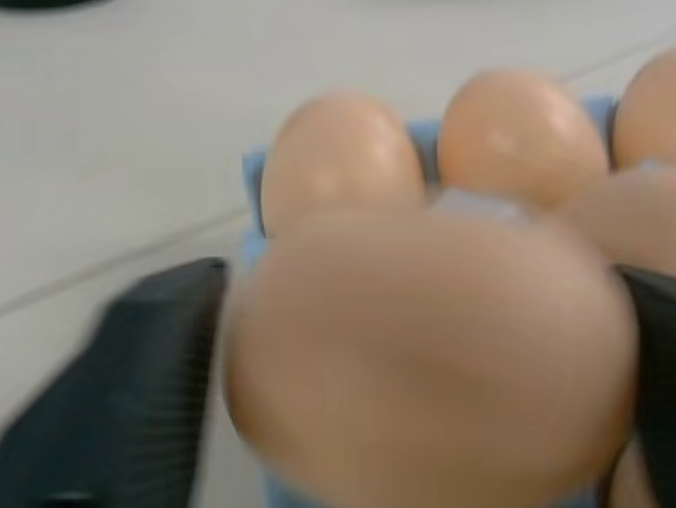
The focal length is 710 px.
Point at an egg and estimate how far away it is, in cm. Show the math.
Pixel: (521, 140)
Endpoints: (442, 117), (606, 157)
Size in pixels = sqrt((606 - 442)^2 + (157 - 117)^2) = 169 px
Physical size: about 3.9 cm
Distance from the camera = focal length * physical size / size in pixels = 710 * 3.9 / 169 = 16.4 cm
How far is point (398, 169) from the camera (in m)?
0.159
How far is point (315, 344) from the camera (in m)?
0.081
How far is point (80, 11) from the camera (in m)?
0.383
